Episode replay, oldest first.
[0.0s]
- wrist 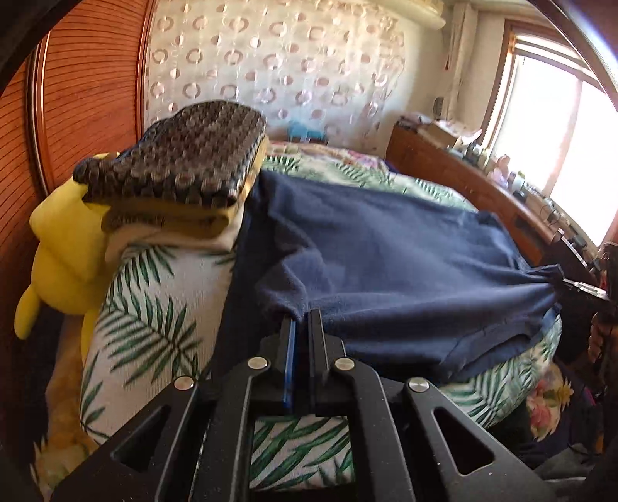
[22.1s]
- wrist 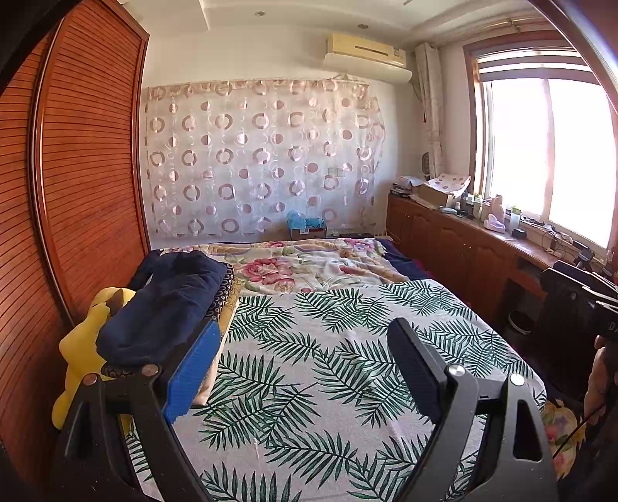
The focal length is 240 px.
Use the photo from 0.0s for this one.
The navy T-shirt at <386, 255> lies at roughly 0.24 meters from the camera.
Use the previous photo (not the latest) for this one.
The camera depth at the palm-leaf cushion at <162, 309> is 0.16 meters.
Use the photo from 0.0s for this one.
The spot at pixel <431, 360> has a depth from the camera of 0.15 meters.
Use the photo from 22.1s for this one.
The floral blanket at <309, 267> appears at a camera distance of 1.27 meters.
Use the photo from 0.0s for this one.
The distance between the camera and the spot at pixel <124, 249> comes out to 0.19 meters.
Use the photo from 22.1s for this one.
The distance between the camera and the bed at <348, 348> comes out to 0.40 meters.
